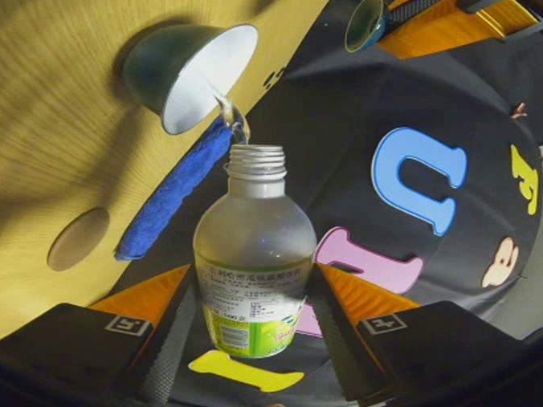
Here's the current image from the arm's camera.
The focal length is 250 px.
Question: Tell me how wide the bottle is. No need to be exact.
Answer: Best guess: 6 centimeters.

